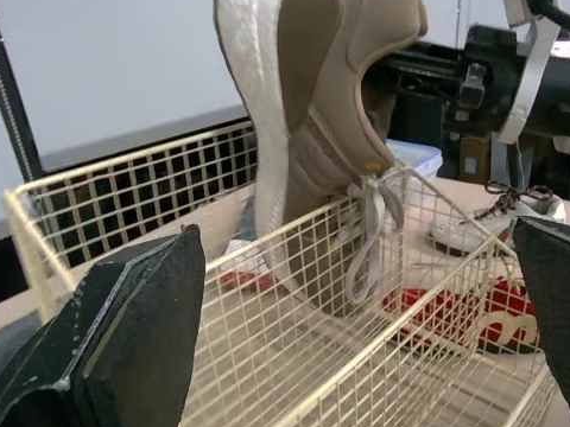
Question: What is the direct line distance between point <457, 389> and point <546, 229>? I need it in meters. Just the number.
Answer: 0.329

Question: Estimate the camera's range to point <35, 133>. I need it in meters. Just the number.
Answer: 0.708

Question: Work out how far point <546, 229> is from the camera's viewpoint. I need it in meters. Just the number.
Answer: 0.085

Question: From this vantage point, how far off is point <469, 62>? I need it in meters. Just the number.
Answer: 0.236

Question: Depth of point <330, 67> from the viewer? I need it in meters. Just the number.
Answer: 0.237

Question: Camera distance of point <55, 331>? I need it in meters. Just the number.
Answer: 0.063

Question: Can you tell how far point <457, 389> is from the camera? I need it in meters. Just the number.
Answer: 0.368

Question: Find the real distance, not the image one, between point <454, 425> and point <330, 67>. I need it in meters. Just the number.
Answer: 0.272

